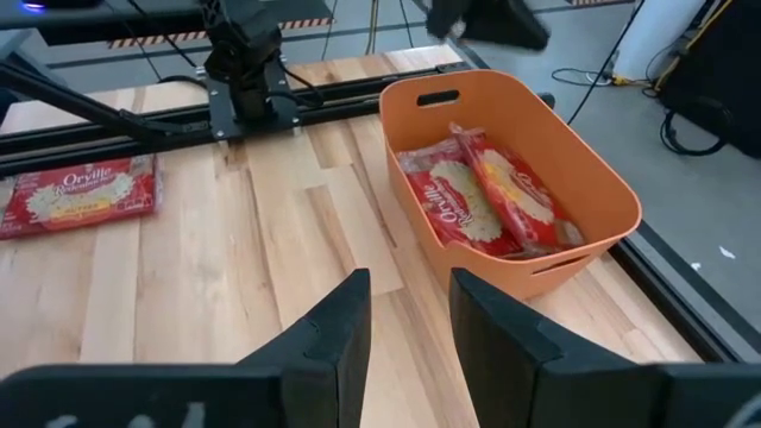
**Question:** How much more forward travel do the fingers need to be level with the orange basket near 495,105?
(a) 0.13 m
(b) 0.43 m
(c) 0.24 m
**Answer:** b

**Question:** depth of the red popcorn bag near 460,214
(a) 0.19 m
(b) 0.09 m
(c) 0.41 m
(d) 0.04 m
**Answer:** c

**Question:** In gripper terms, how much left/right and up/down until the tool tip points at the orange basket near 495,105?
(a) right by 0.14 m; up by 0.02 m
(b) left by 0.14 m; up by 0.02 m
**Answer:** a

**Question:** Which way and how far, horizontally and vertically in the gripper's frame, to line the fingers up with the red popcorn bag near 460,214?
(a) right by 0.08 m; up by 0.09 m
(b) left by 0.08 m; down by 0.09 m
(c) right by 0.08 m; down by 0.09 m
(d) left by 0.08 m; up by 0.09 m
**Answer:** c

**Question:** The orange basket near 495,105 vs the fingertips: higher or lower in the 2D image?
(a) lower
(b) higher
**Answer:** b

